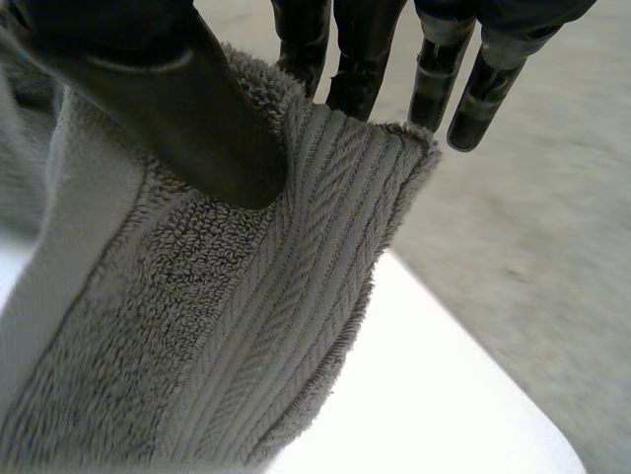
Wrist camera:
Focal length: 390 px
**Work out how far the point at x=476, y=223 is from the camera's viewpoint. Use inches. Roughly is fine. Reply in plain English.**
The depth of the point at x=476, y=223 is 22 in.

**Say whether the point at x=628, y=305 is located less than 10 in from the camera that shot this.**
no

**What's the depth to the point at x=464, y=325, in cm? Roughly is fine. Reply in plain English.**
In this image, the depth of the point at x=464, y=325 is roughly 59 cm.

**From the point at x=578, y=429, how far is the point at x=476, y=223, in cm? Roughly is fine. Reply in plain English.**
Going straight from the point at x=578, y=429 to the point at x=476, y=223 covers 32 cm.

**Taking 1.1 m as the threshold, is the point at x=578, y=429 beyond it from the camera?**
no

